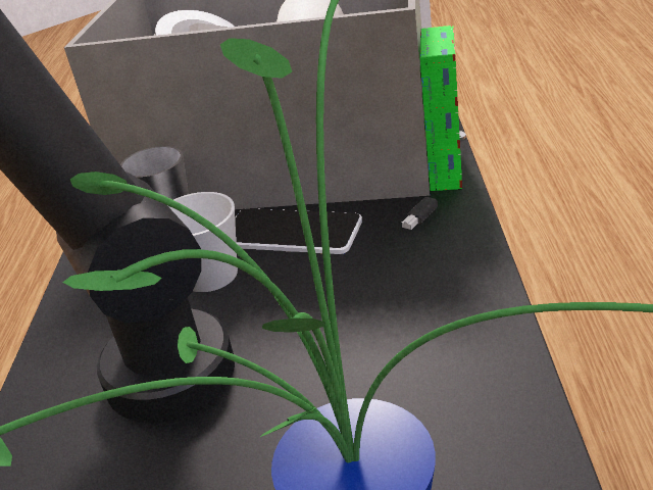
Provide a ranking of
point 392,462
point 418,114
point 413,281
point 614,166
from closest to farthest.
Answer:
point 392,462
point 413,281
point 418,114
point 614,166

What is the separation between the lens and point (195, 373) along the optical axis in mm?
669

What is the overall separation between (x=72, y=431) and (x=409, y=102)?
1.557 ft

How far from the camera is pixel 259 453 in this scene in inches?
24.85

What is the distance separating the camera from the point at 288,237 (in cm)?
87.3

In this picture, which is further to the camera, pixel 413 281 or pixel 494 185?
pixel 494 185

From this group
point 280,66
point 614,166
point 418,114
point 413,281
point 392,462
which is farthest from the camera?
point 614,166

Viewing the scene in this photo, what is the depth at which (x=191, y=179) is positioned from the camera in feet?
3.074

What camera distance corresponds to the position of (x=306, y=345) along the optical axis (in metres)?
0.448

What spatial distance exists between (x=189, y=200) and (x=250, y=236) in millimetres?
85

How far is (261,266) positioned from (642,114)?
1.904 m

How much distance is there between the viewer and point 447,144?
2.918 feet

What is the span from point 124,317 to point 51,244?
175.8cm

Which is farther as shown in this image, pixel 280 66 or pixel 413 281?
pixel 413 281

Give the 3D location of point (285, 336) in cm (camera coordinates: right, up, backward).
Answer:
(-3.9, -8.6, -74.7)

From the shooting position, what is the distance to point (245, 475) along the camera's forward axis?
0.615 meters

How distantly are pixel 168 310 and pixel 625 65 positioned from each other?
2.461 metres

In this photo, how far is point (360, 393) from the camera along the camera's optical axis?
0.671 m

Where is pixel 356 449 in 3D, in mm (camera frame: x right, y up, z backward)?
(19, -126, -486)

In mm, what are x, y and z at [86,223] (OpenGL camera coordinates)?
(-176, 16, -579)

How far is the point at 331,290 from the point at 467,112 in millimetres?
2238

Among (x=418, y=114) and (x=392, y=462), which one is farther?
(x=418, y=114)

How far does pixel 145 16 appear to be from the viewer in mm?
1082
